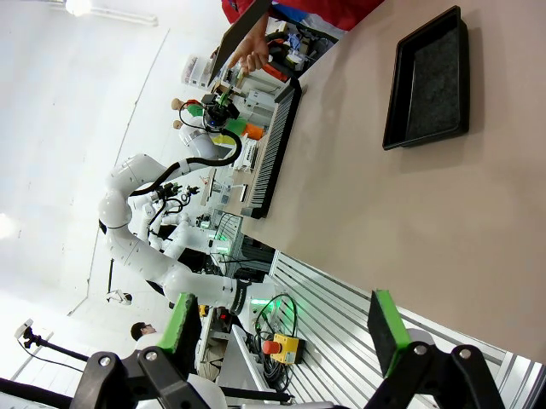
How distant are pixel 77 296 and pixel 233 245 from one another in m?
4.429

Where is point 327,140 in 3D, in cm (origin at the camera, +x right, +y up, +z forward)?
(11.5, 16.0, 66.5)

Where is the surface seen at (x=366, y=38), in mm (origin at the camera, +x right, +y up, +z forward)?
(204, 389, 593)

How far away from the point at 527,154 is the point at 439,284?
155 mm

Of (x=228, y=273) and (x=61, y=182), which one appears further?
(x=61, y=182)

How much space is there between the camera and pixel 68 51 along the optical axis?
415.2cm

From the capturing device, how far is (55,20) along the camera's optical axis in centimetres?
391.8

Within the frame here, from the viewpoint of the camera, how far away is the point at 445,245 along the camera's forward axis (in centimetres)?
28.4

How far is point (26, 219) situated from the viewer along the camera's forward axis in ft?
14.115

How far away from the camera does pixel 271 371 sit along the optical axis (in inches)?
34.82

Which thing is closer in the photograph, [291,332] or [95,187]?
[291,332]

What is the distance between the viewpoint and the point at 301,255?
2.056ft

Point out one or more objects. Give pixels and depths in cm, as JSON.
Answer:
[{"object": "tray", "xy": [426, 77], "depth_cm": 35.3}, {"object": "rack", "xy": [277, 145], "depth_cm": 98.1}]

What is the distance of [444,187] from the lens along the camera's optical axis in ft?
1.002

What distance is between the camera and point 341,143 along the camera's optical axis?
1.934ft

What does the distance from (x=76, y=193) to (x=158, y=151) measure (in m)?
1.685

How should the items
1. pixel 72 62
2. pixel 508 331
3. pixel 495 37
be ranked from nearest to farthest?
pixel 508 331 → pixel 495 37 → pixel 72 62

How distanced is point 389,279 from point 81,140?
5612mm
